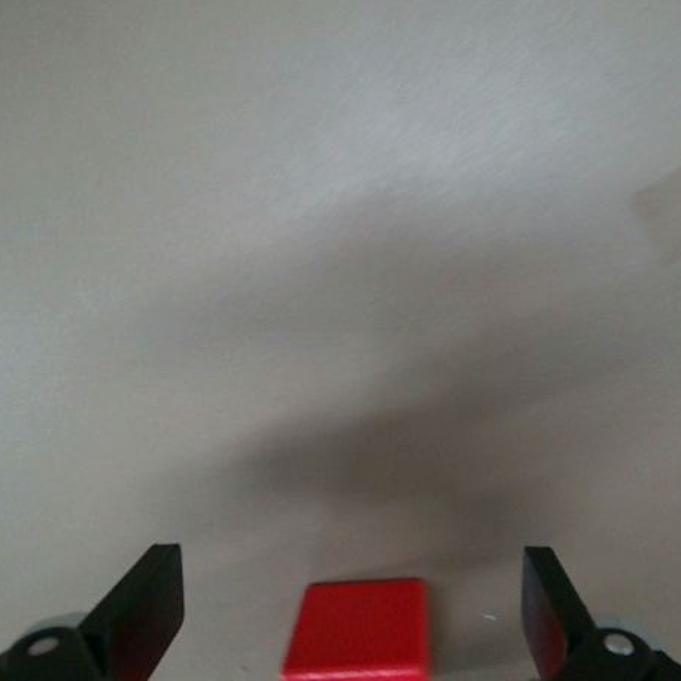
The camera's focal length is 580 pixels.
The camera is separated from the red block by 0.21 metres.
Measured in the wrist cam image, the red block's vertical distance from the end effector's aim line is 0.05 metres down.
